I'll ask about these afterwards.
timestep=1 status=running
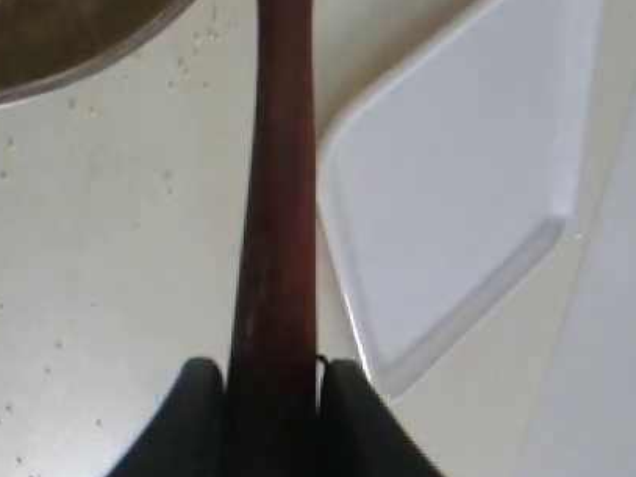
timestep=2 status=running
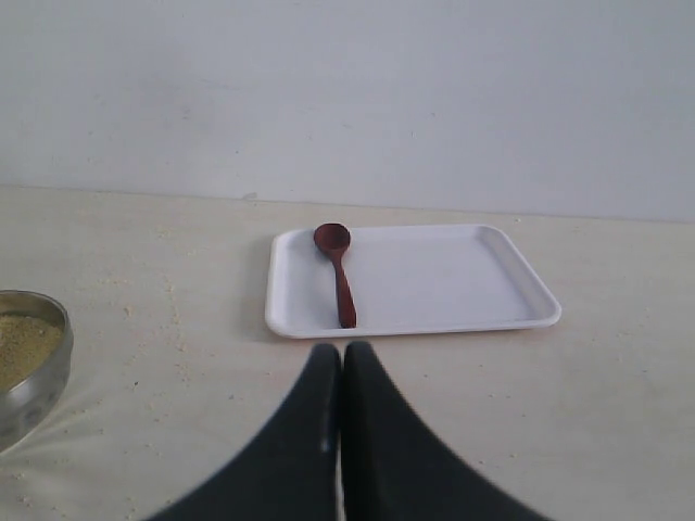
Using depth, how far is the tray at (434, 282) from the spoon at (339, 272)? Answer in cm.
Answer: Roughly 9.6 centimeters.
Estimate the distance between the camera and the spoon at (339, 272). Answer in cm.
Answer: Roughly 52.9 centimeters.
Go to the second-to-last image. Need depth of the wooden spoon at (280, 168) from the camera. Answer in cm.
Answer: Roughly 11.0 centimeters.
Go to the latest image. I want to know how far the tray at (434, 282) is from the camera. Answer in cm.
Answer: Roughly 53.4 centimeters.
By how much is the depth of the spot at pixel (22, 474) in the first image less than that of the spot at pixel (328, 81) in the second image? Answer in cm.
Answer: 32.1 centimeters.
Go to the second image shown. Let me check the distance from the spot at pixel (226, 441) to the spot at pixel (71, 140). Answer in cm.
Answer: Roughly 52.3 centimeters.
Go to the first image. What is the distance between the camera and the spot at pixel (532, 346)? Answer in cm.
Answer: Roughly 68.7 centimeters.
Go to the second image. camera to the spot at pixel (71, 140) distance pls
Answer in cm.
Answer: Roughly 71.4 centimeters.
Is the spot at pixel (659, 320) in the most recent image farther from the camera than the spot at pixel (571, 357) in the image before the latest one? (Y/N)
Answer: N.
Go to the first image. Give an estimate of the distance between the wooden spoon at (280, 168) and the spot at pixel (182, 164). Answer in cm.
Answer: Roughly 17.6 centimeters.
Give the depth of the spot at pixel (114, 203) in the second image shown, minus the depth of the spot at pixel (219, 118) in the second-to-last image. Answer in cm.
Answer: 43.0 centimeters.
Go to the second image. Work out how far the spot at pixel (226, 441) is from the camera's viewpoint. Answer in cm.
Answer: Roughly 36.3 centimeters.
